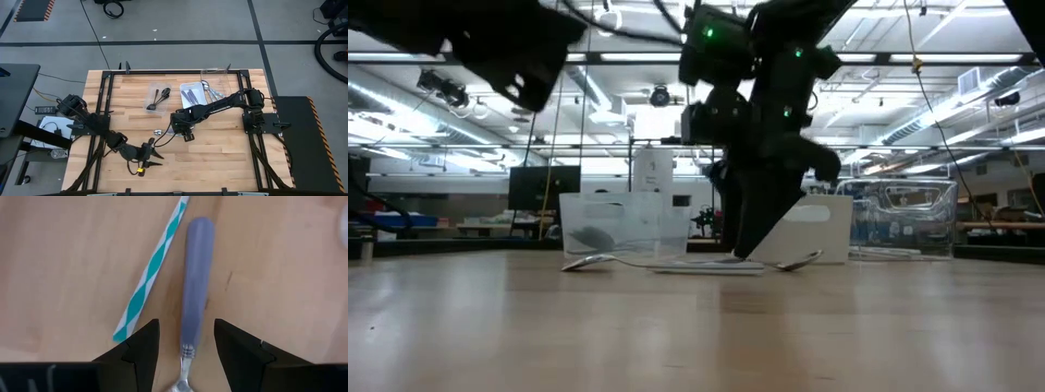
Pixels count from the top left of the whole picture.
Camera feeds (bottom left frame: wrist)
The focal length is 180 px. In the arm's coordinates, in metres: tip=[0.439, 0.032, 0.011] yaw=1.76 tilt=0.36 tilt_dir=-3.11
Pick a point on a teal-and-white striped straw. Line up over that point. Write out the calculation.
Teal-and-white striped straw: at (150, 272)
Spot straight below the gripper: (188, 322)
Gap right in the image ≈ -0.026 m
Gap up in the image ≈ 0.034 m
Image right, in the arm's axes = (cos(yaw), sin(yaw)) = (cos(1.76), sin(1.76)) = (-0.188, 0.982)
Image up, in the arm's axes = (-sin(yaw), cos(yaw)) = (-0.982, -0.188)
Move = gap right × image right + gap up × image up = -0.026 × (-0.188, 0.982) + 0.034 × (-0.982, -0.188) = (-0.029, -0.032) m
Target = tip + move = (0.439, 0.032) + (-0.029, -0.032) = (0.410, 0.000) m
Distance to move = √((-0.029)² + (-0.032)²) = 0.043 m
Lined up before the move (within 0.02 m)? 0.043 ≥ 0.02, so no
